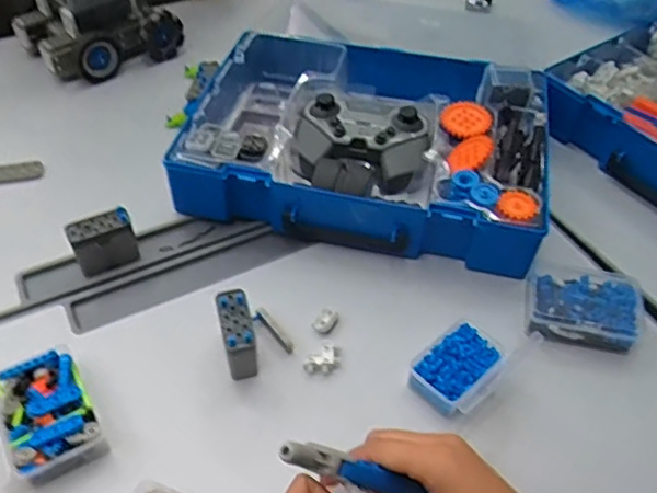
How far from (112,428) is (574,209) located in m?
0.485

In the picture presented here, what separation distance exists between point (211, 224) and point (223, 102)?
175 millimetres

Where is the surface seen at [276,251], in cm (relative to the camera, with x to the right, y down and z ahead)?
(-5.2, 0.5, 63.4)

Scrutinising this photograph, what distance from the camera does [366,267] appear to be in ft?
1.967

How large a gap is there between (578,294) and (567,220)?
4.55 inches

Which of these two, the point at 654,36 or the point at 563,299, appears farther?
the point at 654,36

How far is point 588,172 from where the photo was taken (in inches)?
27.66

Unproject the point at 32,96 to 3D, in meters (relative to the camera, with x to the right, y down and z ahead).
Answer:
(-0.362, -0.183, 0.774)

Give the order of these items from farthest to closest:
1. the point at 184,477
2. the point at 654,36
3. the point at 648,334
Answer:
the point at 654,36, the point at 648,334, the point at 184,477

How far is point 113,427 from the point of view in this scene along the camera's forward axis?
48.8 cm

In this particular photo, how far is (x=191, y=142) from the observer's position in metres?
0.611

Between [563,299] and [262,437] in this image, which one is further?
[563,299]

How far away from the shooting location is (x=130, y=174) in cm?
69.4

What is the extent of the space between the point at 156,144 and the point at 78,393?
1.105 feet

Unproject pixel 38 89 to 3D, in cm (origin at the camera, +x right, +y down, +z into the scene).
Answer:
(-36.0, -19.5, 78.7)

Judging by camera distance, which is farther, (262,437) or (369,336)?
(369,336)

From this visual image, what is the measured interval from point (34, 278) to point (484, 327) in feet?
1.360

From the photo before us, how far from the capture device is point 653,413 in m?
0.514

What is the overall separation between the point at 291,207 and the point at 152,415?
0.720 ft

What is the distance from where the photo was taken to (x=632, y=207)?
66.2 centimetres

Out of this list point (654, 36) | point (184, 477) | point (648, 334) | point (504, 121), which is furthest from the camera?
point (654, 36)

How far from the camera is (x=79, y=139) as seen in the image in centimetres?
72.9

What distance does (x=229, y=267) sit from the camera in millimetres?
627
